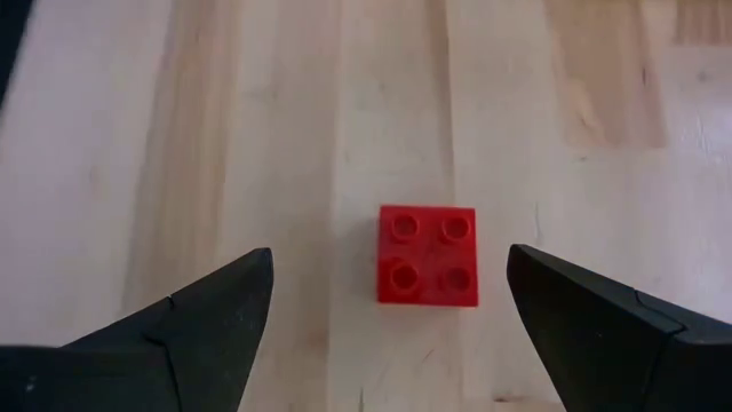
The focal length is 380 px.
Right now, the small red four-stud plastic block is 1.3 cm from the gripper tips.
